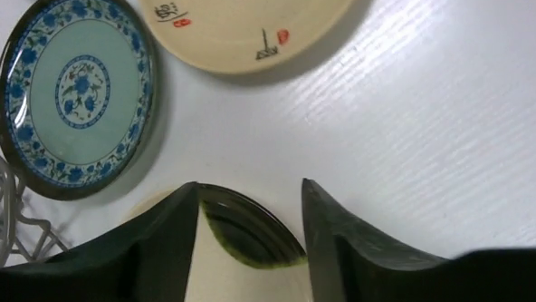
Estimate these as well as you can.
Tell me the gap between the fingertips and the teal plate @ (74, 83).
1: 0.194 meters 2: 0.126 meters 3: 0.082 meters 4: 0.053 meters
Answer: 1
